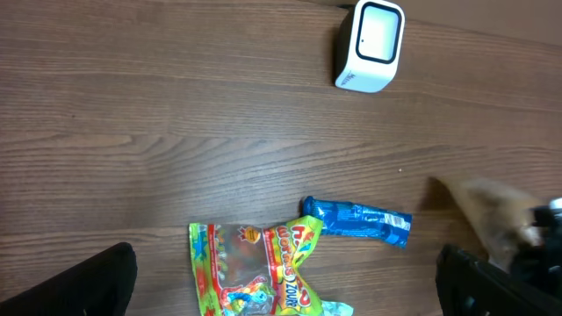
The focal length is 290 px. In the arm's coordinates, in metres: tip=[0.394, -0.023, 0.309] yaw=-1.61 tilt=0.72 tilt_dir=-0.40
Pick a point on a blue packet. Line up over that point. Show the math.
Blue packet: pixel (354, 219)
Where the gripper would land: (213, 228)
Error right in the image ≈ 0.201 m
Error up in the image ≈ 0.012 m
Image right, in the arm's axes = (cos(yaw), sin(yaw)) = (cos(-1.61), sin(-1.61)) = (-0.039, -0.999)
Image up, in the arm's axes = (-sin(yaw), cos(yaw)) = (0.999, -0.039)
Move = error right × image right + error up × image up = 0.201 × (-0.039, -0.999) + 0.012 × (0.999, -0.039) = (0.004, -0.201) m
Goal = tip + move = (0.394, -0.023) + (0.004, -0.201) = (0.398, -0.224) m
Distance to move = √(0.004² + (-0.201)²) = 0.201 m
Lined up already (within 0.02 m)? 0.201 ≥ 0.02, so no
